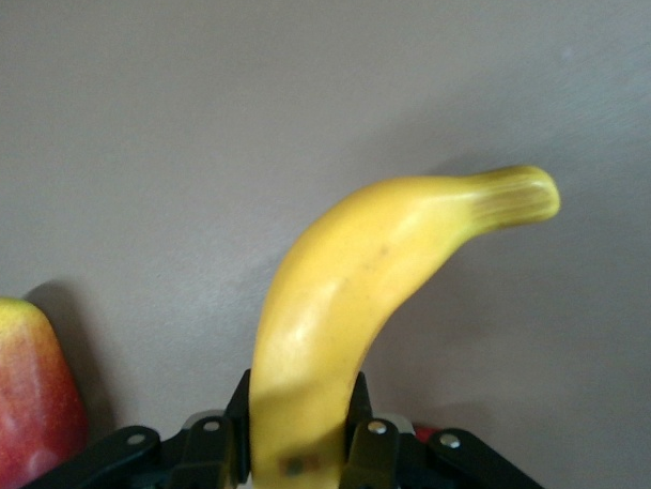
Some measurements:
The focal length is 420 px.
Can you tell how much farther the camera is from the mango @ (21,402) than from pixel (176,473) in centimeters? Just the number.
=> 11.0
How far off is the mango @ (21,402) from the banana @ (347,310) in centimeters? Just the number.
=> 18.4
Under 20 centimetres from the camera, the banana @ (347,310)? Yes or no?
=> yes
